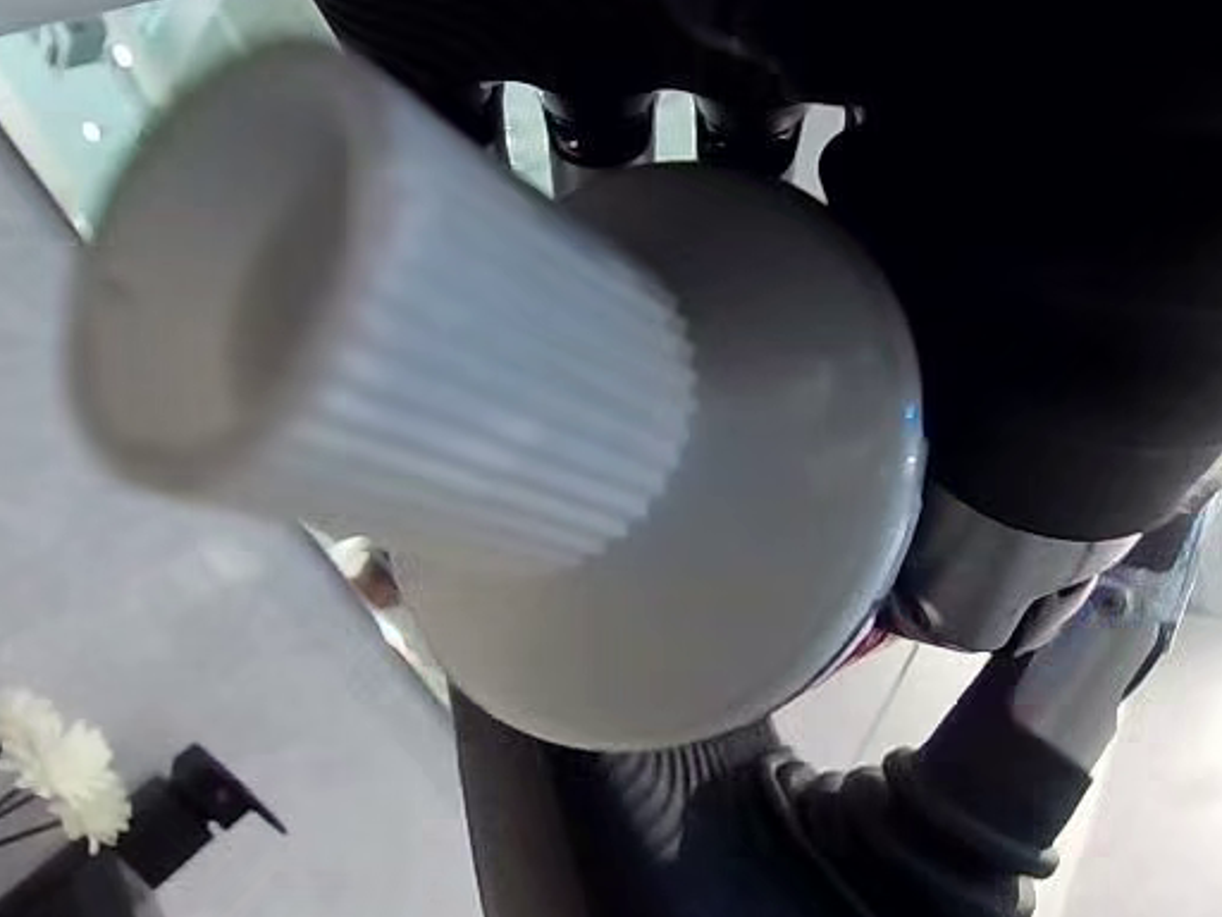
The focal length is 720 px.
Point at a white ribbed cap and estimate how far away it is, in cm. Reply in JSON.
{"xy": [342, 328], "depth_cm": 4.8}
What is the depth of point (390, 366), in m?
0.050
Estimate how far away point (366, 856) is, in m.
0.491
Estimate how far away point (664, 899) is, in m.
0.122
